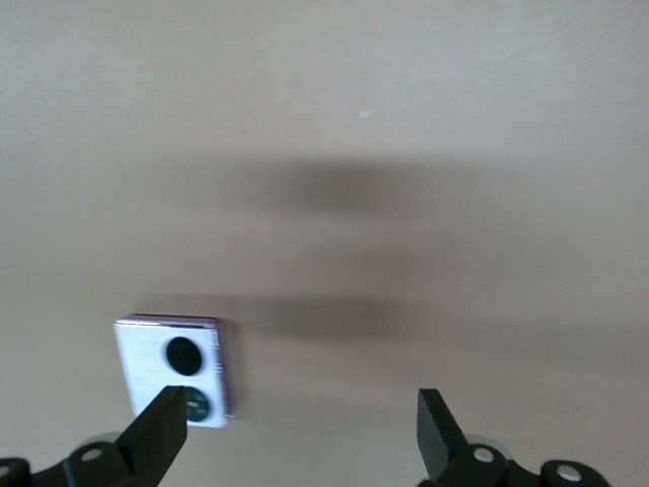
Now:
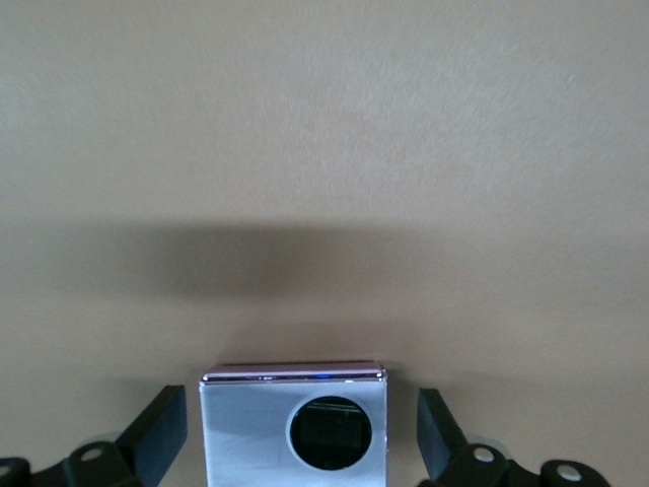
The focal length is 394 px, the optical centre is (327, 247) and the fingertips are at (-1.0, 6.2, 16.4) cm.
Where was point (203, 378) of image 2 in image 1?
[115, 322]
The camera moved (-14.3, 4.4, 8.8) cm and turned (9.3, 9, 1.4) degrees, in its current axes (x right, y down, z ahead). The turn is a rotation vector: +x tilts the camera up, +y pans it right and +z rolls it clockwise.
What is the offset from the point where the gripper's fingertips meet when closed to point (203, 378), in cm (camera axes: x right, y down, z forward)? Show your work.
In image 1: (115, 322)
Lens distortion: small
With the camera's turn undone = (115, 322) rotated by (-9.3, -9, -1.4) degrees = (16, 411)
Disparity in x = 16 - 203 = -187 px
Pixels from centre = 16 - 327 = -311 px
Depth = (focal length · move right - pixels from centre · move ahead) / disparity = (394 · (-14.3) - (-311) · 8.8) / (-187) = (-5634.2 - (-2736.8)) / (-187) = -2897.4 / (-187) = 15.5 cm
Right of the camera = (x - centre x) · depth / focal length = (203 - 327) · 15.5 / 394 = -4.9 cm
Down from the camera = (y - centre y) · depth / focal length = (378 - 247) · 15.5 / 394 = 5.2 cm
Offset = (right, down, depth) - fingertips = (-4.9, 5.2, 15.5) - (-1.0, 6.2, 16.4) = (-3.9, -1.0, -0.9) cm
Between the fingers? maybe
